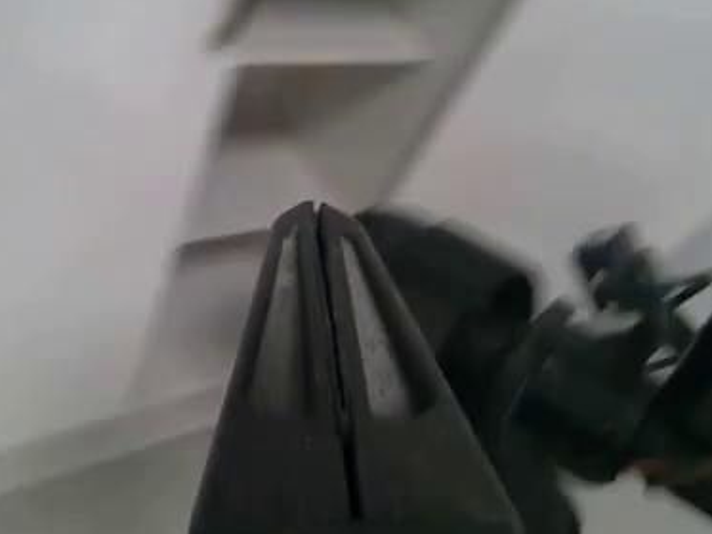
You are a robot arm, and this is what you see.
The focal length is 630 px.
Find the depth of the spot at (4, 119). Around 339 mm.
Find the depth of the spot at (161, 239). Around 495 mm.
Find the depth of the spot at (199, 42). Around 397 mm.
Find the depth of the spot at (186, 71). Around 404 mm.
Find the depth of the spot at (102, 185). Around 418 mm.
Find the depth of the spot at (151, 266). Around 508 mm.
